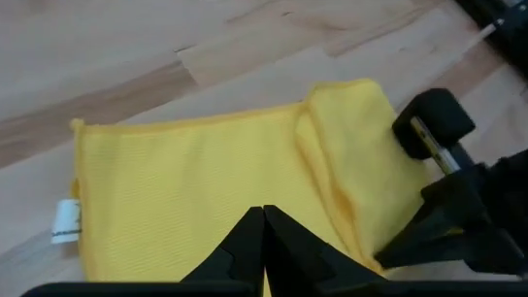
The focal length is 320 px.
Longest visible extent of the white label?
1.0 in

